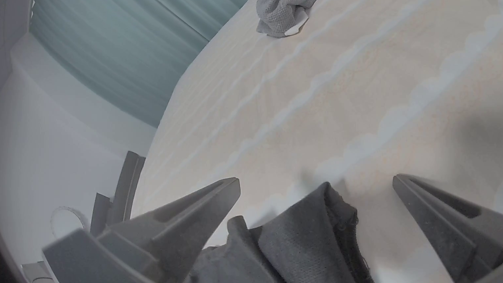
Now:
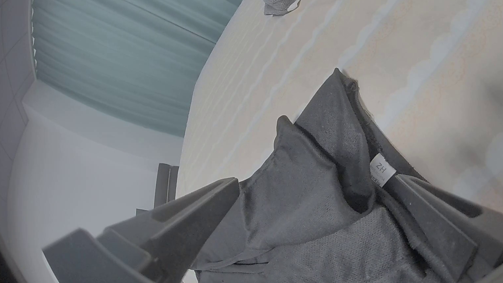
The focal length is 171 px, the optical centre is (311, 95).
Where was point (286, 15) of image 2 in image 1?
[282, 40]
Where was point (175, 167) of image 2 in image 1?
[143, 159]
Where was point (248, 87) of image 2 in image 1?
[219, 121]
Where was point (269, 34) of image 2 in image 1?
[257, 58]
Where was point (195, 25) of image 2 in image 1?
[192, 17]
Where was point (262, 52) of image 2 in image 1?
[244, 79]
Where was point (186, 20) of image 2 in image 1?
[184, 10]
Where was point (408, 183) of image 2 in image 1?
on the gripper
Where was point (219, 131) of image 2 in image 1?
[182, 157]
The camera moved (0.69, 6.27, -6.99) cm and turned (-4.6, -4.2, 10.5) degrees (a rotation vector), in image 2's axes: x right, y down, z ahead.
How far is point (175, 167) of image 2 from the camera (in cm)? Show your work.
Match in image 1: (143, 159)
Lens distortion: too large to triangulate
Depth ~ 178.8 cm
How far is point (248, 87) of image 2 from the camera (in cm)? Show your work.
Match in image 1: (219, 121)
Lens distortion: too large to triangulate
Depth ~ 34.2 cm
